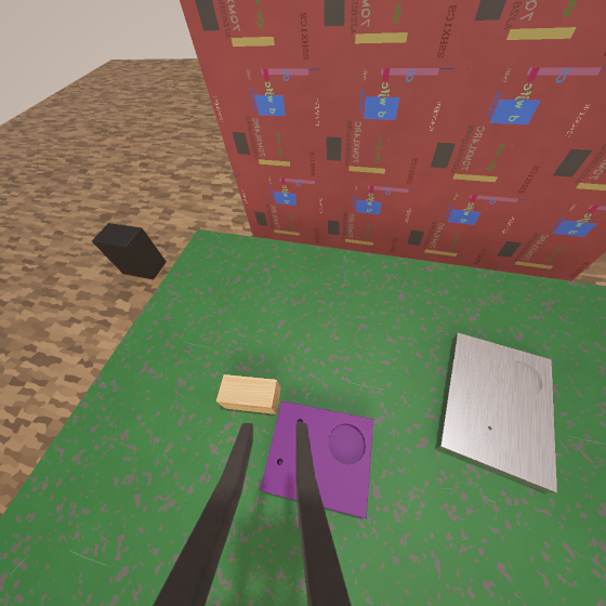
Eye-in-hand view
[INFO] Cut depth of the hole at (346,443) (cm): 0.7
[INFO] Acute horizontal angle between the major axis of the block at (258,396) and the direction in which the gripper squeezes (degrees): 8
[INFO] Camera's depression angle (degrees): 56
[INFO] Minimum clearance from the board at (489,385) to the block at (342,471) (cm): 7.0
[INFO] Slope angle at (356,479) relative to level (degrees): 0
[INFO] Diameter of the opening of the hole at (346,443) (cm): 3.9
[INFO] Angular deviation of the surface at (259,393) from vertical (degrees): 90
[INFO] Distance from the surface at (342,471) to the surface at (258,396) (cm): 11.7
